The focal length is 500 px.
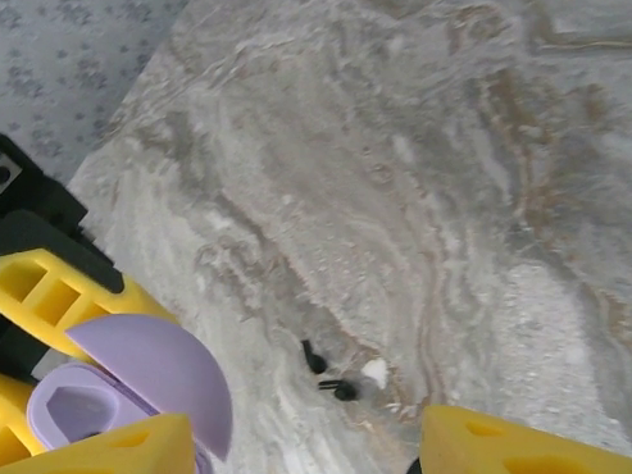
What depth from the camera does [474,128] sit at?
1.269ft

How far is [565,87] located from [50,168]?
25.91 inches

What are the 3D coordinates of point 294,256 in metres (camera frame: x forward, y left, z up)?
(0.432, 0.019, -0.017)

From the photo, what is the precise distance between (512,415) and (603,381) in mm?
54

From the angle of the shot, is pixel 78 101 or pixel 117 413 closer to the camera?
pixel 117 413

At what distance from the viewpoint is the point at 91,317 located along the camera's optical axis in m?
0.13

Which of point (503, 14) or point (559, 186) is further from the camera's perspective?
point (503, 14)

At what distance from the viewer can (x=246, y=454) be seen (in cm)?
38.5

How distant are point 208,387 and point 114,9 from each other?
27.78 inches

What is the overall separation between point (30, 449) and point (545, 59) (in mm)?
398

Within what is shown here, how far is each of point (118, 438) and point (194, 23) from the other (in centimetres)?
66.8

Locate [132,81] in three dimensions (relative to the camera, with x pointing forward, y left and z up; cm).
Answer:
(73.7, 27.4, 23.2)

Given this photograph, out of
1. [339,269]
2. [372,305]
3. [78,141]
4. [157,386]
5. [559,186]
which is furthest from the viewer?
[78,141]

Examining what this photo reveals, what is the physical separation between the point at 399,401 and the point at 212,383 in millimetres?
248

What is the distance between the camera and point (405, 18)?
463mm

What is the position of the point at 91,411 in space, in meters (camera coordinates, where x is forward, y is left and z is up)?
(0.116, 0.053, -0.042)

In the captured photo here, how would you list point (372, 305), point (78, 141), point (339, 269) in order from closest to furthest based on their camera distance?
1. point (372, 305)
2. point (339, 269)
3. point (78, 141)

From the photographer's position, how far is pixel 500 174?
0.36m

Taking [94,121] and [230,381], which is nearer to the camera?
[230,381]

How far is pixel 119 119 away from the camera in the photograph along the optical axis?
2.183ft

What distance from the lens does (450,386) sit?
0.33 metres

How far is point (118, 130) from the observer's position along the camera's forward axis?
0.66m

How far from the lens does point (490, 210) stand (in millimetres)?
357
